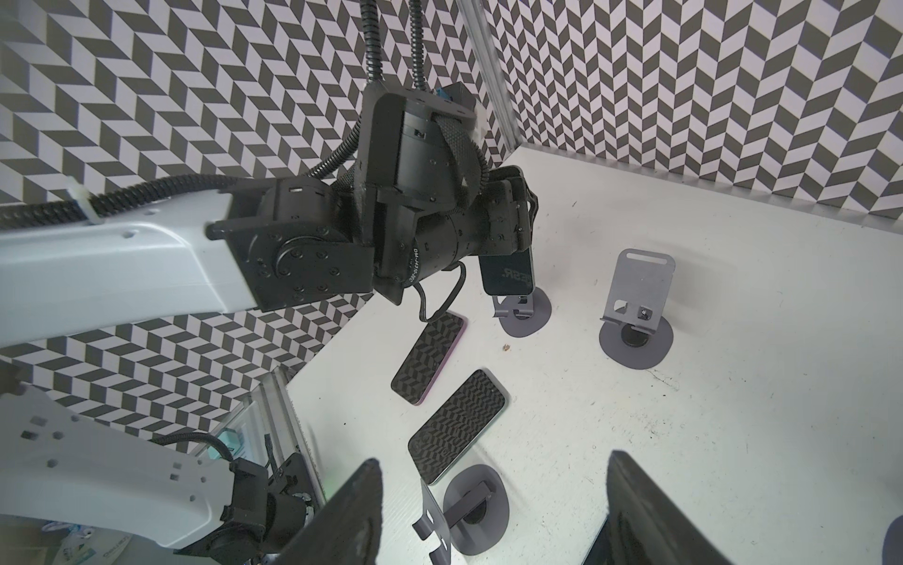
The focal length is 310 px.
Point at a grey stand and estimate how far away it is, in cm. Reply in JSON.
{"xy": [522, 312], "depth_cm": 47.9}
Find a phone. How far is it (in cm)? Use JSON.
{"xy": [418, 371], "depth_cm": 49.7}
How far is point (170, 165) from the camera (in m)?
0.44
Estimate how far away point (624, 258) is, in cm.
35.9
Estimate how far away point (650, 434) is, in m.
0.35
